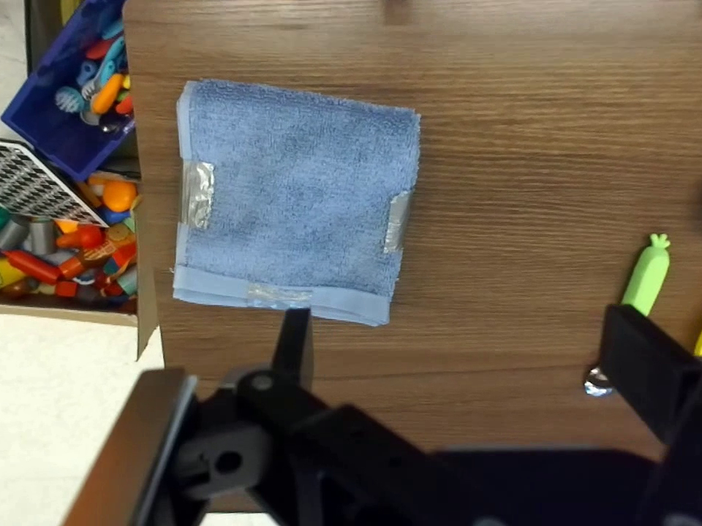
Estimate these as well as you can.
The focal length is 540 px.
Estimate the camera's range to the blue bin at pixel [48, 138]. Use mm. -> 797
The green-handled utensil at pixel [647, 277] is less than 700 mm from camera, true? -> Yes.
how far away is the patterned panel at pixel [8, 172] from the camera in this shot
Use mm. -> 833
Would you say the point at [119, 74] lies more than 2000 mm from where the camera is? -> No.
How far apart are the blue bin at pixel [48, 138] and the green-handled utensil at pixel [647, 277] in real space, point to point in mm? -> 797
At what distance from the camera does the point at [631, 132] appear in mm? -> 392
